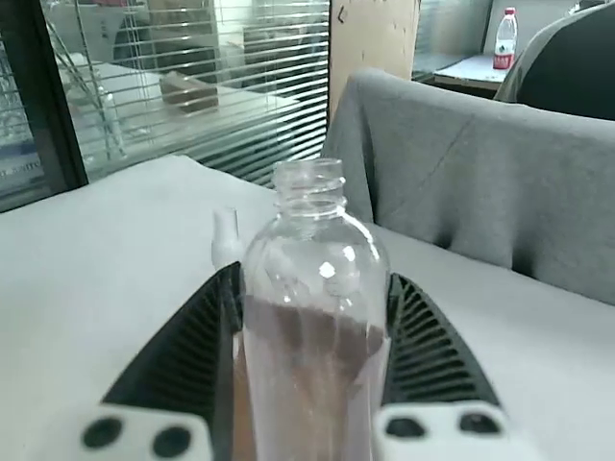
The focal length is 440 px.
| the spot at pixel x=103, y=350 vs the spot at pixel x=553, y=434 farther | the spot at pixel x=103, y=350 |
| the spot at pixel x=251, y=14 vs the spot at pixel x=272, y=126 farther | the spot at pixel x=272, y=126 |
| the spot at pixel x=392, y=224 vs the spot at pixel x=159, y=122 farther | the spot at pixel x=159, y=122 |
| the spot at pixel x=22, y=167 depth (from camera) | 27.4 in |
| the spot at pixel x=392, y=224 to the spot at pixel x=22, y=167 straight line | 23.0 in |
